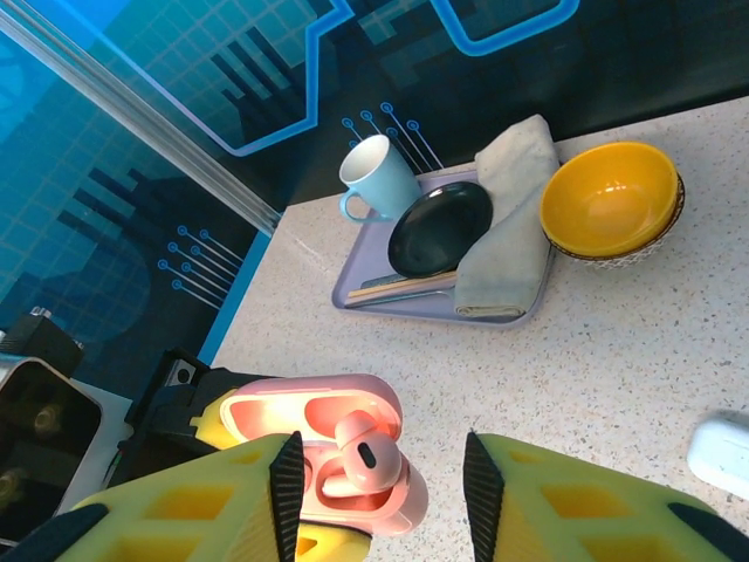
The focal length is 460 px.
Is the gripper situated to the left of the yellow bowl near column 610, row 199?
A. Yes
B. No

A. Yes

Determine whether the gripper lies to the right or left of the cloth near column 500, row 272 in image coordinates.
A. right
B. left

B. left

